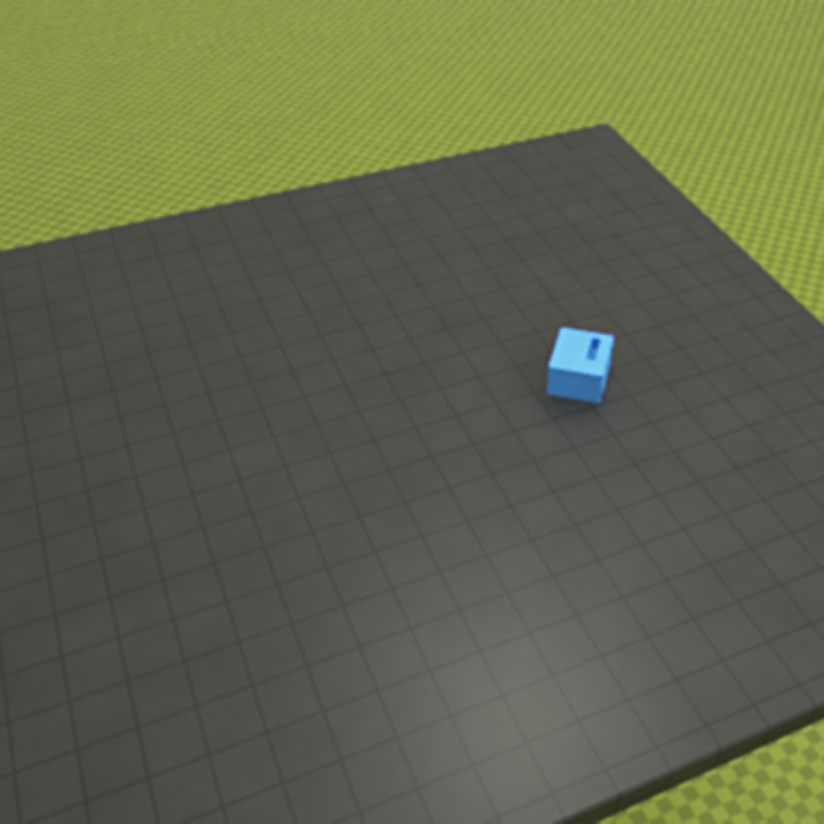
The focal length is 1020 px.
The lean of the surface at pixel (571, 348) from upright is 90 deg.
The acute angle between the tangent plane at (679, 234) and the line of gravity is 90 deg.
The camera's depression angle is 43 deg.
